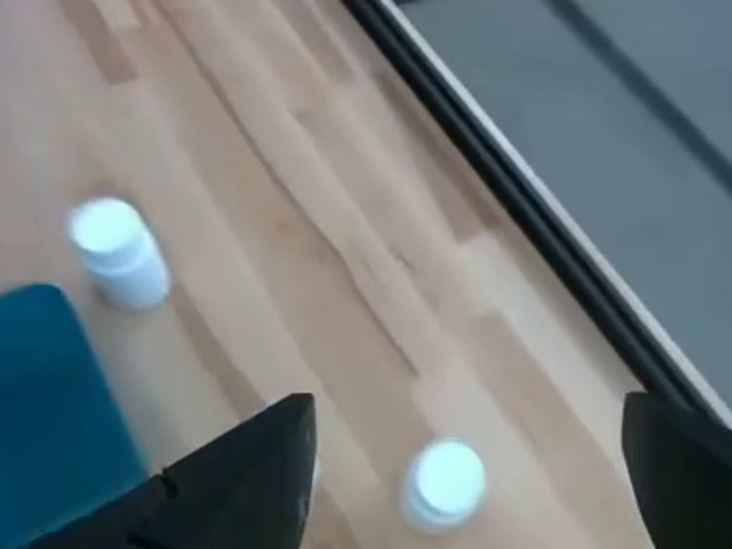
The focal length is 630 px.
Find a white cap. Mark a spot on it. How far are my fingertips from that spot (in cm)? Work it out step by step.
Where the fingertips would meet: at (485, 426), depth ~ 10.9 cm
White cap: at (106, 226), depth ~ 34.5 cm
Forward = object depth - fingertip depth = 34.5 - 10.9 = 23.6 cm
Right of the fingertips ~ -18.7 cm
Down from the fingertips ~ -7.0 cm
Distance = sqrt(forward**2 + right**2 + down**2) = sqrt(23.6**2 + (-18.7)**2 + (-7.0)**2) = 30.9 cm
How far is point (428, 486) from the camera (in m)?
0.309
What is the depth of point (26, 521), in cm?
34.3
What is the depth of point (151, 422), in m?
0.374
